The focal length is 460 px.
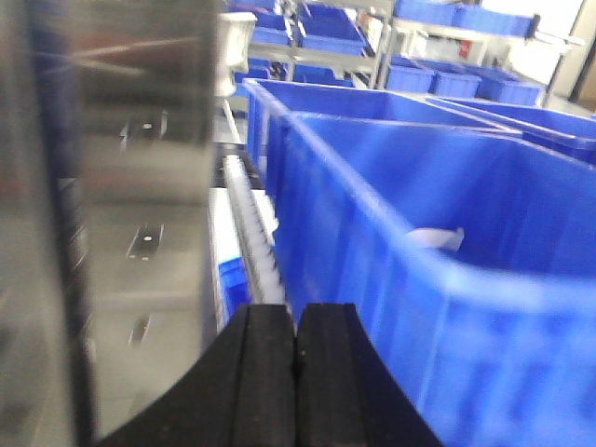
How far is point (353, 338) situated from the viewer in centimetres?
10.0

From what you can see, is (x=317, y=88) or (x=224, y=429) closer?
(x=224, y=429)

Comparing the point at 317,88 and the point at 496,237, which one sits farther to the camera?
the point at 317,88

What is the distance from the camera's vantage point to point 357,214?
323 mm

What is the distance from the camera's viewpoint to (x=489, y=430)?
268 millimetres

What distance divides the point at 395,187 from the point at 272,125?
19.1 cm

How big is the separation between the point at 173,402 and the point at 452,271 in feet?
0.564

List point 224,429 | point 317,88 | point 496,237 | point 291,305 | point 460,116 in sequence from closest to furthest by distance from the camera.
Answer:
point 224,429 → point 291,305 → point 496,237 → point 460,116 → point 317,88

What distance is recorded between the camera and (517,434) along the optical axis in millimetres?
273

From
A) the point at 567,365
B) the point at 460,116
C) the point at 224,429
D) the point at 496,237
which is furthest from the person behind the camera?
the point at 460,116

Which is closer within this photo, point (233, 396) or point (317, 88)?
point (233, 396)

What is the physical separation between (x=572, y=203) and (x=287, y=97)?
59.2 cm

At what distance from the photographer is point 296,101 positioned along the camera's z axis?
3.194 ft

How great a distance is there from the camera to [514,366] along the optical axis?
24.0 cm

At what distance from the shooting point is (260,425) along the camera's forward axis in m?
0.075

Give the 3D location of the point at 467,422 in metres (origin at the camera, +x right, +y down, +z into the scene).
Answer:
(0.101, 0.124, 0.262)

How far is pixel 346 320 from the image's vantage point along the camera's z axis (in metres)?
0.107

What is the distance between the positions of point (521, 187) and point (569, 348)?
410mm

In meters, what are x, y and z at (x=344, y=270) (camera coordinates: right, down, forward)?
(0.044, 0.053, 0.361)

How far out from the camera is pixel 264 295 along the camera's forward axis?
0.522m

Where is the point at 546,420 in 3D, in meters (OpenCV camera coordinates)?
(0.150, 0.127, 0.270)

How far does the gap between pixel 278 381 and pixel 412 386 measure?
8.15 inches

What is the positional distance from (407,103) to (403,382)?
0.761 meters
